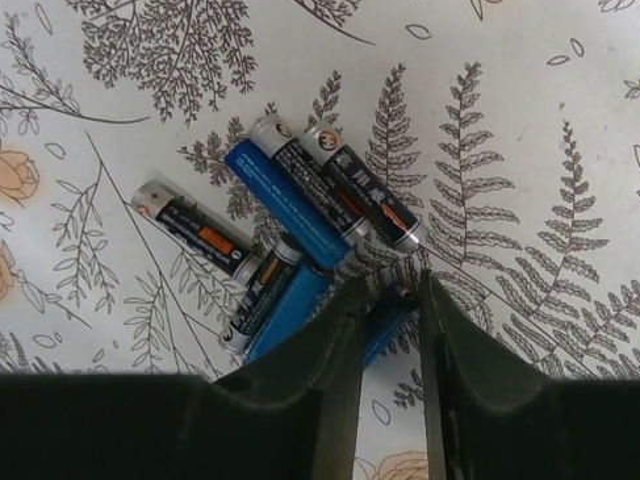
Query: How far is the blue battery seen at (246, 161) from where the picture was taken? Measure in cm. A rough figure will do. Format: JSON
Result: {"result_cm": 14}
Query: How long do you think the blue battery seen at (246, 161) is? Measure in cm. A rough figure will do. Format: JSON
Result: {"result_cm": 4}
